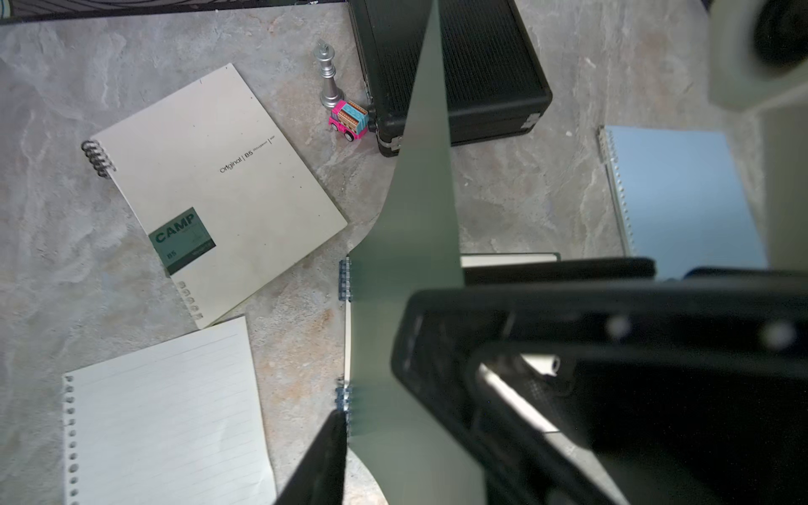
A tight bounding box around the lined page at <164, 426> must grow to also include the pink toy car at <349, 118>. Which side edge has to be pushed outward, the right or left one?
right
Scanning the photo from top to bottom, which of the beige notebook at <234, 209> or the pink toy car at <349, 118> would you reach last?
the beige notebook
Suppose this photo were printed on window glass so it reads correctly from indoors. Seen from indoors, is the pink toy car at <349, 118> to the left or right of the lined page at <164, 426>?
right
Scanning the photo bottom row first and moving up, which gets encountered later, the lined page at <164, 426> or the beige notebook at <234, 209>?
the beige notebook
